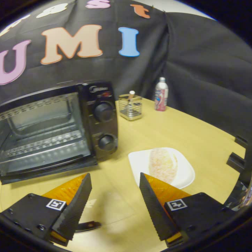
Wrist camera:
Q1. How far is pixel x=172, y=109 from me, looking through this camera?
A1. 590 millimeters

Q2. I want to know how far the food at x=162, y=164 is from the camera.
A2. 240 millimeters

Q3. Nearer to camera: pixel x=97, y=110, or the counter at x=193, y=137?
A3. pixel x=97, y=110

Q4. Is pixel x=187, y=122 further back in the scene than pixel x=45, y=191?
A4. yes

